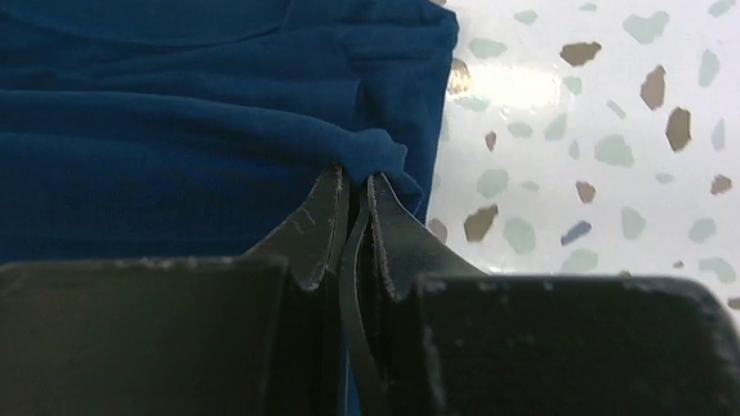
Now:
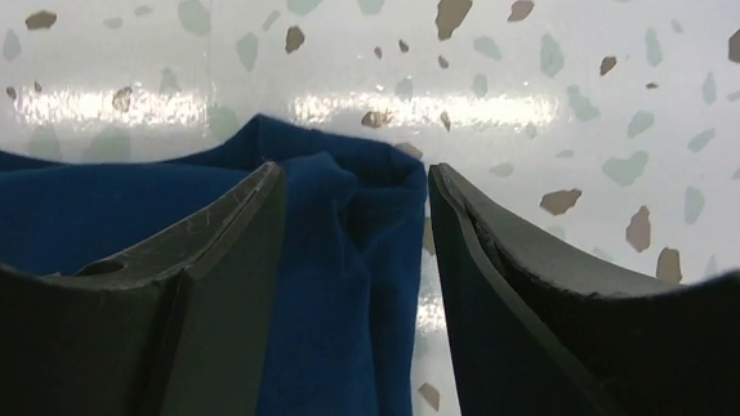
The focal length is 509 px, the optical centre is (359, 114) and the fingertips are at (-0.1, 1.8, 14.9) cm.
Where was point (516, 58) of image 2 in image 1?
out of view
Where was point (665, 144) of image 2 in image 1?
[687, 7]
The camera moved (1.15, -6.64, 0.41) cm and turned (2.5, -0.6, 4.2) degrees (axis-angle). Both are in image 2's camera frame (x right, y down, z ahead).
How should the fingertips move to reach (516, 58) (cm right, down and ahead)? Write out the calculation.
In image 1: out of view, so can't triangulate
Estimated depth ~ 23.5 cm
Right of the camera = (x - centre x) * depth / focal length = (516 - 359) * 23.5 / 509 = 7.2 cm
Down from the camera = (y - centre y) * depth / focal length = (58 - 114) * 23.5 / 509 = -2.6 cm
Offset = (right, down, depth) - fingertips = (7.2, -2.6, 23.5) - (-0.1, 1.8, 14.9) = (7.3, -4.4, 8.6) cm
If I closed now, would that point be between the fingertips? no
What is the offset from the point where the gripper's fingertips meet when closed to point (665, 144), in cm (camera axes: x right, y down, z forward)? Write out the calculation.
In image 1: (687, 7)
Lens distortion: small
Without the rotation = (687, 7) rotated by (-2.5, 0.6, -4.2) degrees = (684, 6)
Parallax in y = 6 - 144 = -138 px
Pixels from centre = 6 - 114 = -108 px
Depth = (focal length * move down - pixels from centre * move ahead) / parallax = (509 * (-6.64) - (-108) * 0.41) / (-138) = (-3379.76 - (-44.28)) / (-138) = -3335.48 / (-138) = 24.2 cm
Right of the camera ~ 14.7 cm
Down from the camera ~ 1.4 cm
Offset = (right, down, depth) - fingertips = (14.7, 1.4, 24.2) - (-0.1, 1.8, 14.9) = (14.8, -0.4, 9.3) cm
If I closed now, would that point be between the fingertips? no
